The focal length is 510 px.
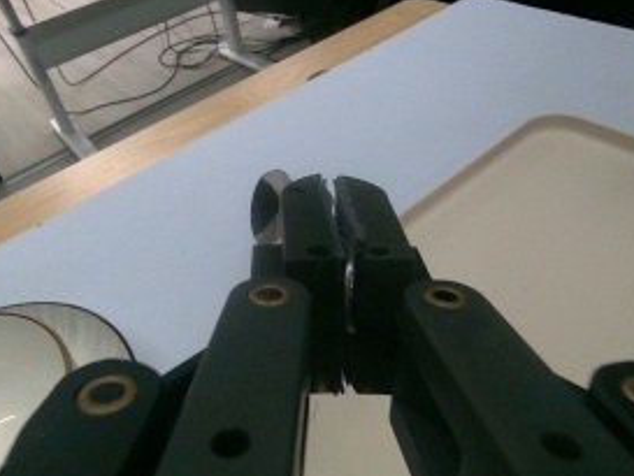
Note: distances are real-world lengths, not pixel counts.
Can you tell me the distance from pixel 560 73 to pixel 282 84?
0.295 metres

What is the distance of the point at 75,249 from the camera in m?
0.389

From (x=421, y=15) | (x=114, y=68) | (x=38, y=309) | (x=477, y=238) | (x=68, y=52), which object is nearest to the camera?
(x=38, y=309)

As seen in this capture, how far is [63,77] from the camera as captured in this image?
2197 millimetres

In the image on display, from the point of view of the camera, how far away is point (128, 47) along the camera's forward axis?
2364 mm

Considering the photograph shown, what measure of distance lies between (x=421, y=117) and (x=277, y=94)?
18.5cm

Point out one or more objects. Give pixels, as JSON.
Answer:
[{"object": "spoon", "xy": [270, 203]}]

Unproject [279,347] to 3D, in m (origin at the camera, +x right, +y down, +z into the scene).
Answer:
(-0.005, 0.014, 0.067)

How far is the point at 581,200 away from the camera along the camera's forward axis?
37.0 cm

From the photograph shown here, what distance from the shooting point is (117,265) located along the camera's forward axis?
0.372 meters

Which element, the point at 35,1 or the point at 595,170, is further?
the point at 35,1

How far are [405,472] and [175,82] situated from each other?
6.758ft

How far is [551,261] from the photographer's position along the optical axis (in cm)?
33.2

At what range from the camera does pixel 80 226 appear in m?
0.409

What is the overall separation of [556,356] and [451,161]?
190mm

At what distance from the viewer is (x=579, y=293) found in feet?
1.026

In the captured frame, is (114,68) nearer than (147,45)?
Yes

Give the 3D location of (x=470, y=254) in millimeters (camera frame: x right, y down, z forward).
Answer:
(102, 11, 343)
